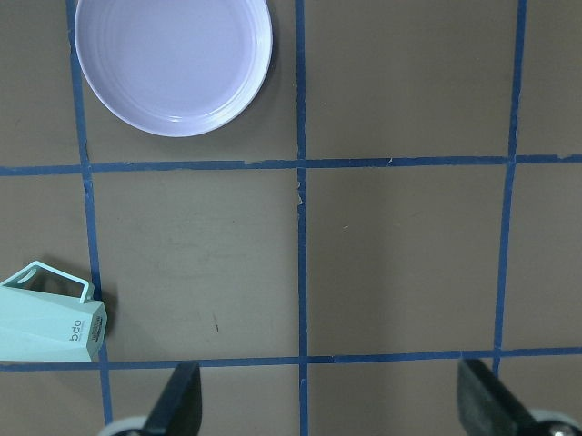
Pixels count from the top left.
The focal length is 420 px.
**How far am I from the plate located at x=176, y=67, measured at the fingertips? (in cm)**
approx. 39.5 centimetres

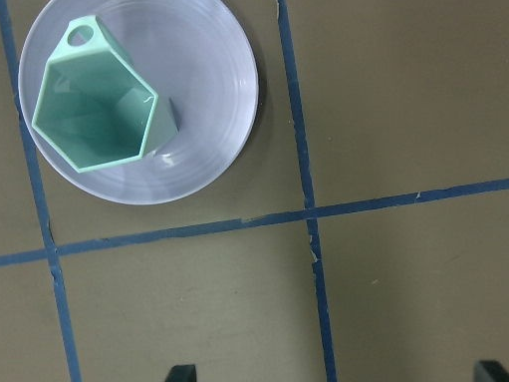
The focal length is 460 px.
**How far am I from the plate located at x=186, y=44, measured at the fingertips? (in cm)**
approx. 35.2 centimetres

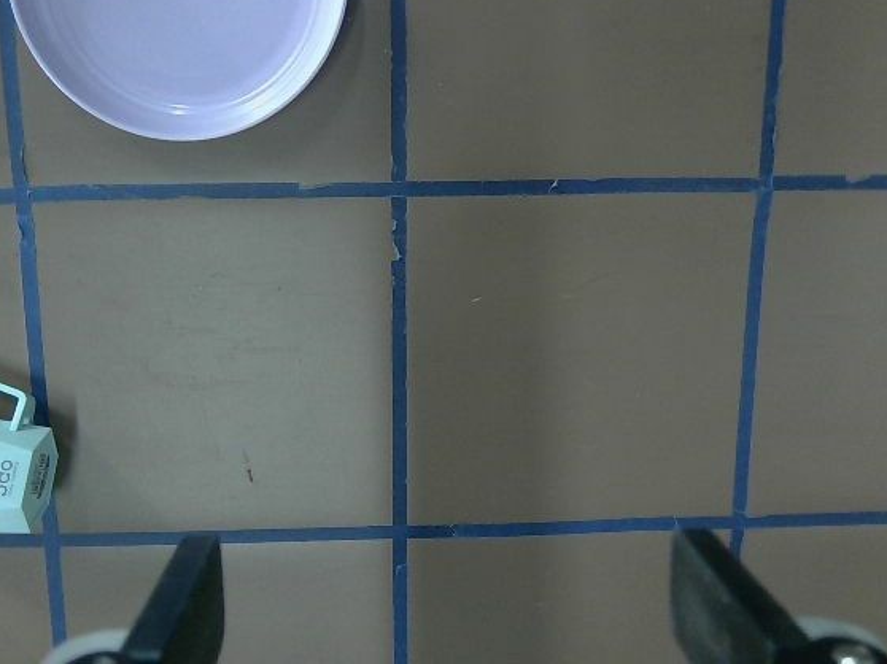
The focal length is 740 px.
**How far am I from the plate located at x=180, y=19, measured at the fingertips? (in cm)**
approx. 39.6 centimetres

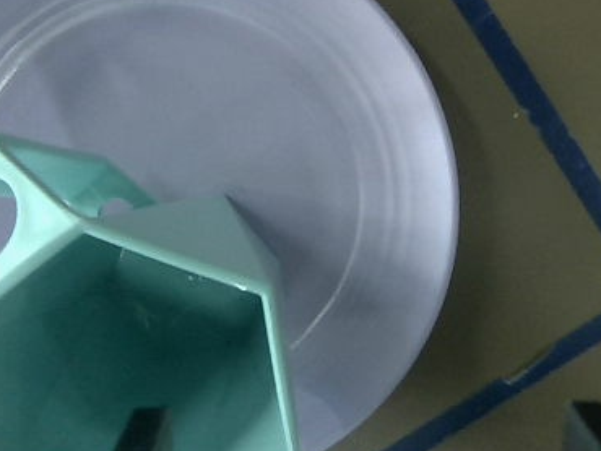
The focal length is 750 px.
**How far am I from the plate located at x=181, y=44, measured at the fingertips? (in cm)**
approx. 16.5 centimetres

